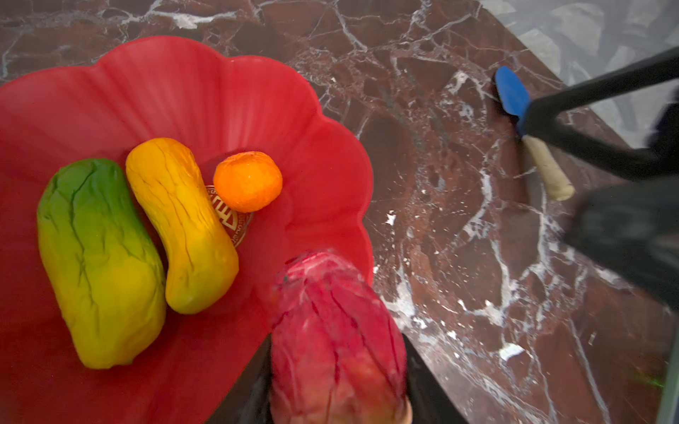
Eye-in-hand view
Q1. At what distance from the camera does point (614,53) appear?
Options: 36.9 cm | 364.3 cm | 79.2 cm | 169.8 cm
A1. 36.9 cm

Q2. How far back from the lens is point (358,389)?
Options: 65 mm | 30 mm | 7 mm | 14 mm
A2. 65 mm

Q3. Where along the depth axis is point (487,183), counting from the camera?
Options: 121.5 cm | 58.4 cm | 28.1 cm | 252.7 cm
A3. 28.1 cm

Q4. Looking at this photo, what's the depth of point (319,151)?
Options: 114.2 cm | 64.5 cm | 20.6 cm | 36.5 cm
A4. 20.6 cm

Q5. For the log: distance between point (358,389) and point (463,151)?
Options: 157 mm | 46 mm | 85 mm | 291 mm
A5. 291 mm

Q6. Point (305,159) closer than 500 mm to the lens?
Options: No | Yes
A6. Yes

